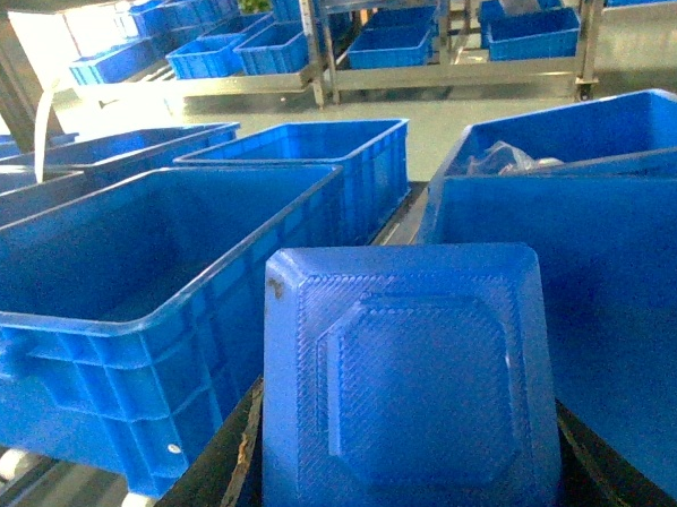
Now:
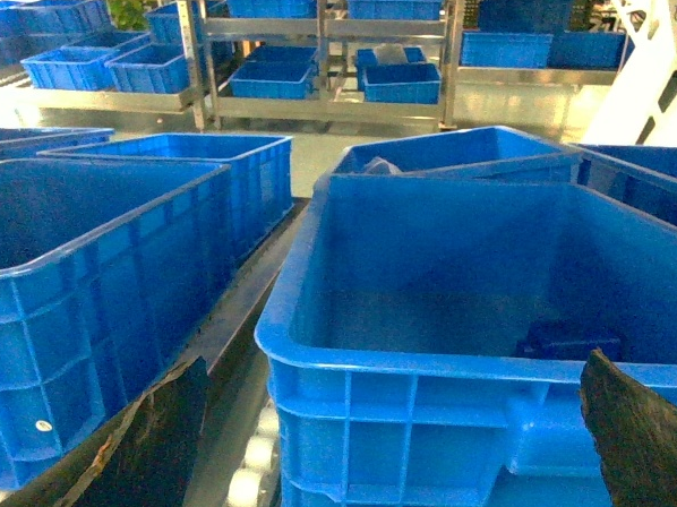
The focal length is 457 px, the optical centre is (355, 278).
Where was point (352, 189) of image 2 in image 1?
[470, 192]
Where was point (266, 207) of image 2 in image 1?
[381, 199]
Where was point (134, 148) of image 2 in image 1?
[256, 142]
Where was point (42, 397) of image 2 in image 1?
[171, 426]
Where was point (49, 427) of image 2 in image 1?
[178, 450]
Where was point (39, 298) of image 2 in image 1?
[164, 341]
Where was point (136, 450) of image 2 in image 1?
on the gripper
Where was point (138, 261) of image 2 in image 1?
[253, 286]
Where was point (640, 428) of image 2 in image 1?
on the gripper
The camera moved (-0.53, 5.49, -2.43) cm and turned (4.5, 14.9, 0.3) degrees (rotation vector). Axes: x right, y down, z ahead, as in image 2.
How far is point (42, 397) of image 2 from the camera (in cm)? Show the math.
Same point in image 1: (171, 426)
Lens distortion: small
Corrected for the turn = (171, 426) rotated by (-4.5, -14.9, -0.3) degrees = (4, 496)
Parallax in y = 496 − 397 = 99 px
Pixels from centre = 496 − 278 = 218 px
Depth = (focal length × move down − pixels from centre × move ahead) / parallax = (457 × 5.49 − 218 × (-2.43)) / 99 = (2508.93 − (-529.74)) / 99 = 3038.67 / 99 = 30.7 cm
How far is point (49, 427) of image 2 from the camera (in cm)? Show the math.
Same point in image 1: (178, 450)
Lens distortion: small
Corrected for the turn = (178, 450) rotated by (-4.5, -14.9, -0.3) degrees = (13, 525)
Parallax in y = 525 − 427 = 98 px
Pixels from centre = 525 − 278 = 247 px
Depth = (focal length × move down − pixels from centre × move ahead) / parallax = (457 × 5.49 − 247 × (-2.43)) / 98 = (2508.93 − (-600.21)) / 98 = 3109.14 / 98 = 31.7 cm
